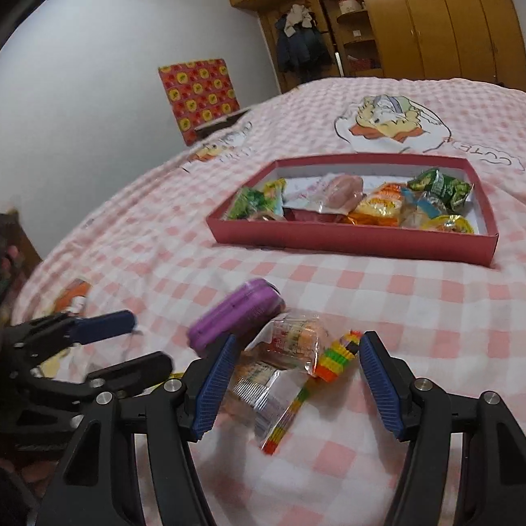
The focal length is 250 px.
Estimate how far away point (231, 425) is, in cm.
11.0
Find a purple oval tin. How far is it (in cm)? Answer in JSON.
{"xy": [234, 313], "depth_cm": 12.1}
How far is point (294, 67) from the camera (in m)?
2.29
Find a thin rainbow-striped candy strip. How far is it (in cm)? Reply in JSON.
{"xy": [332, 359], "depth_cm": 10.7}
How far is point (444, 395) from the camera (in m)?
0.07
